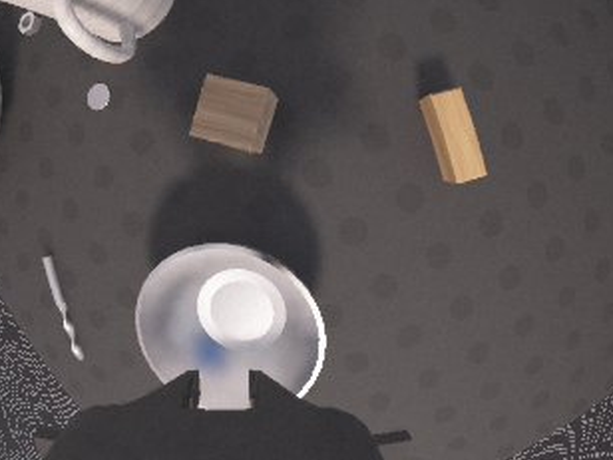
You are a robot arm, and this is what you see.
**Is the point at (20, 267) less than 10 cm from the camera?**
No

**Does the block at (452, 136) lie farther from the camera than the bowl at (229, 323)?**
No

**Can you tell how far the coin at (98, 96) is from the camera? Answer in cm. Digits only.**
21.7

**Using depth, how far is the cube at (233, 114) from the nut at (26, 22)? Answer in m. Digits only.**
0.233

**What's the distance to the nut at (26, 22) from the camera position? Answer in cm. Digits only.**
20.2

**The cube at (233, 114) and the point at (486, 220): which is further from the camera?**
point at (486, 220)

